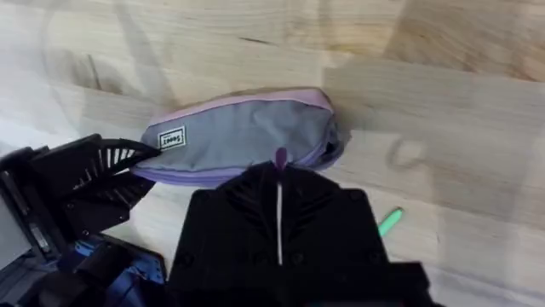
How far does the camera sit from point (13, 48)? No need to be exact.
I'd say 0.41 meters.
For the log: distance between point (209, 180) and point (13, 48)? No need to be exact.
roughly 0.36 meters
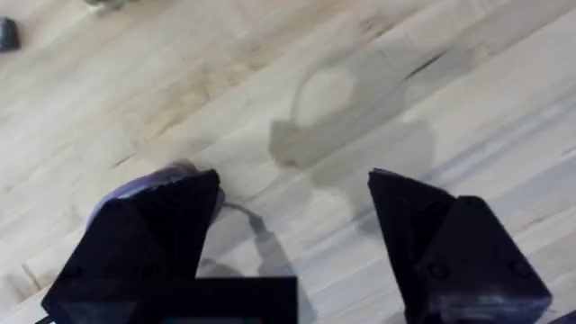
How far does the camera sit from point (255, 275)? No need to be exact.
I'd say 0.44 meters.
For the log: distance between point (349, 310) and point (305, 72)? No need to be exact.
roughly 0.31 meters
